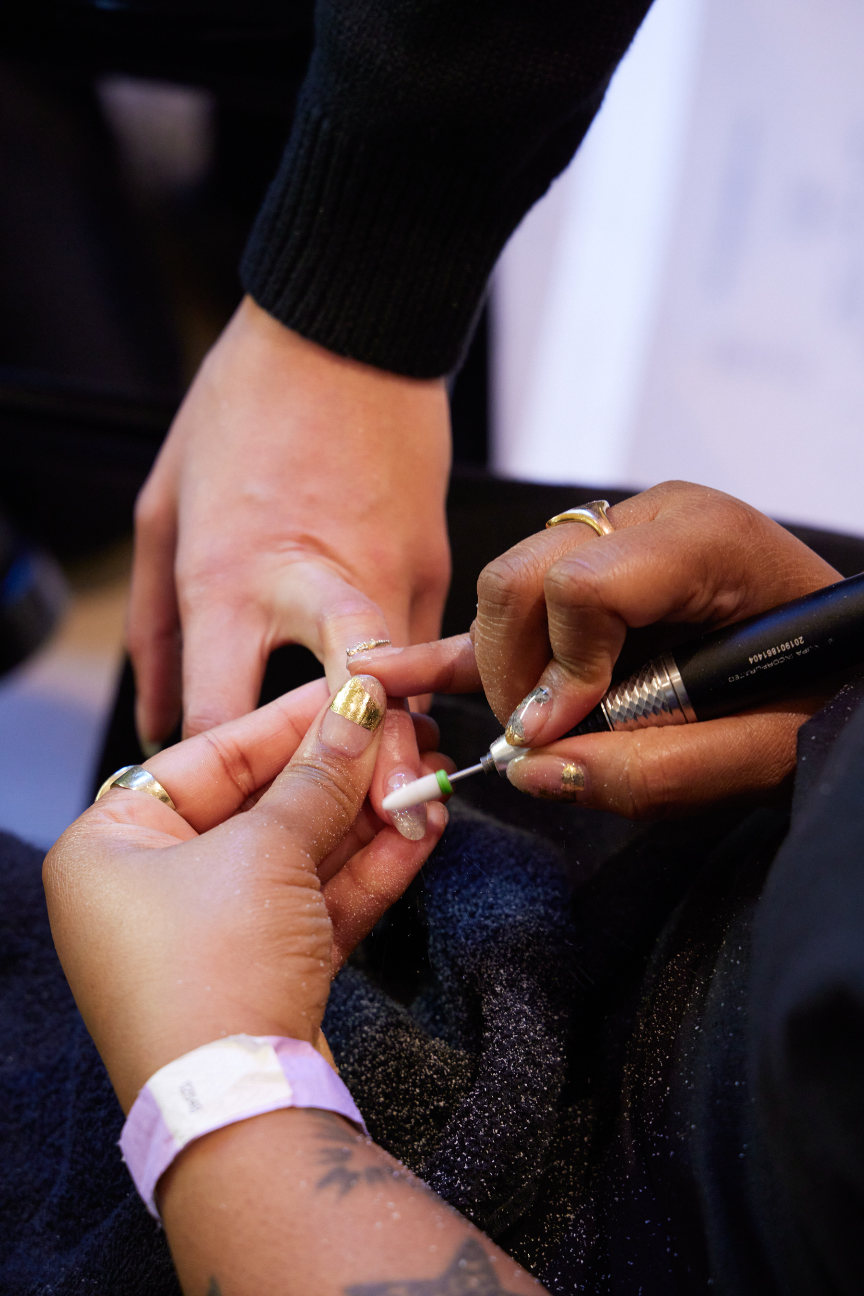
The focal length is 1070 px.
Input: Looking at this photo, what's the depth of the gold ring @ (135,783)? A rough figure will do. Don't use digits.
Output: Thirty-four centimetres
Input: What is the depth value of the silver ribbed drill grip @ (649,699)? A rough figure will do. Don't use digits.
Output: Thirty-two centimetres
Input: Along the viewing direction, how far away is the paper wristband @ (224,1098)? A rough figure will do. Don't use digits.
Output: Twenty-six centimetres
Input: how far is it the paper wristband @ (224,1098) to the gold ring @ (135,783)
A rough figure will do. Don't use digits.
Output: Twelve centimetres
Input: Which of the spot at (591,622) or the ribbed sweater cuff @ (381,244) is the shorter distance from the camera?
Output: The spot at (591,622)
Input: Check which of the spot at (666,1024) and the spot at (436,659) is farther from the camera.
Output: The spot at (436,659)
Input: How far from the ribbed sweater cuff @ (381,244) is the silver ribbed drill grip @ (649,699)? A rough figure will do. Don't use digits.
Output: Twenty-two centimetres
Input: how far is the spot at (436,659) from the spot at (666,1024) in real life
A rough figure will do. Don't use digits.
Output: Thirteen centimetres
